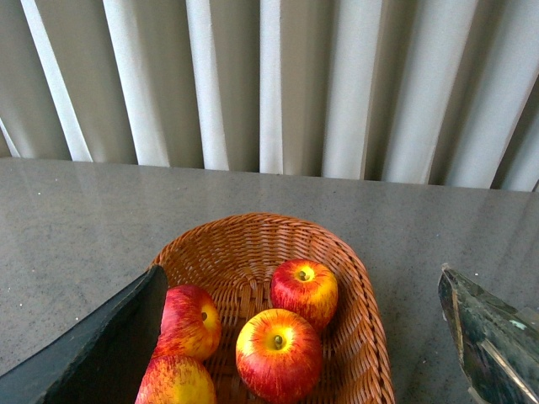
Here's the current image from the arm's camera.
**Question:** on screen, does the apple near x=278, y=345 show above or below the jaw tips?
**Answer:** below

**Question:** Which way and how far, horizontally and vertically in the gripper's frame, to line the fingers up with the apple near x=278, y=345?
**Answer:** left: 0.1 cm, down: 16.3 cm

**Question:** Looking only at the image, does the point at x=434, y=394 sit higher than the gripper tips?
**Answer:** no

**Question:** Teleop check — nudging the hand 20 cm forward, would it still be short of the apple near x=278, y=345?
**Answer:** no

